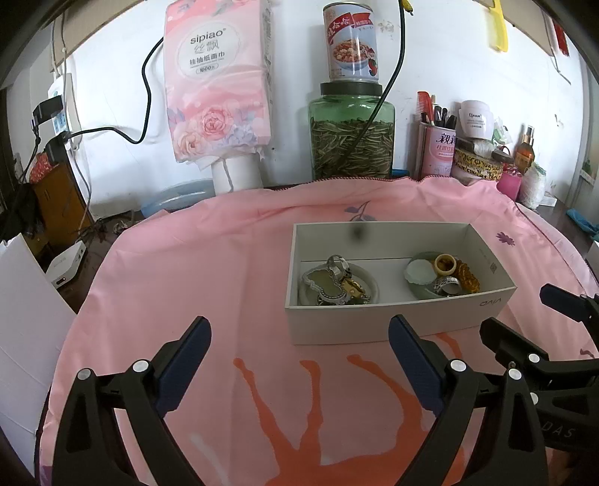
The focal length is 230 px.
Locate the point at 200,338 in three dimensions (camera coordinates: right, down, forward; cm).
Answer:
(-4.6, 3.9, 9.4)

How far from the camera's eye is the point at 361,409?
12.1cm

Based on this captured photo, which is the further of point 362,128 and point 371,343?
point 362,128

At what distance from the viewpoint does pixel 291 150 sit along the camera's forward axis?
0.354 meters

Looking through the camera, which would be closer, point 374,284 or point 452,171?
point 374,284

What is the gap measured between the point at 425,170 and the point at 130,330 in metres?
0.458

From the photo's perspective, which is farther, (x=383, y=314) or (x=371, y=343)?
(x=371, y=343)

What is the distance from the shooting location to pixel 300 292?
0.615 feet

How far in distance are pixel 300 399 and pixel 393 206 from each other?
271 mm

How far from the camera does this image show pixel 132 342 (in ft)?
0.530

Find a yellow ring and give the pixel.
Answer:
(444, 263)

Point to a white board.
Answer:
(26, 322)

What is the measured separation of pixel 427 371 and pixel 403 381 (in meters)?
0.083

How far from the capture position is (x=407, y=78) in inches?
10.42

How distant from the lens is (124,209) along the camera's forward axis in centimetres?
39.5

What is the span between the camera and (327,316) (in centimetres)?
13.8

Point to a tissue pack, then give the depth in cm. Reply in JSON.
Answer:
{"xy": [219, 86], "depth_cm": 20.0}

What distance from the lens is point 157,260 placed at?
24.5 cm

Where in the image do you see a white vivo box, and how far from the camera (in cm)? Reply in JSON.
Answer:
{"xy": [355, 325], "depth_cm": 14.3}

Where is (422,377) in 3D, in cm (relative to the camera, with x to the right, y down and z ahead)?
(4.6, 4.7, 6.9)

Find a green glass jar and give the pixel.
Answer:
(352, 138)

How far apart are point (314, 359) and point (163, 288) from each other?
0.171 m
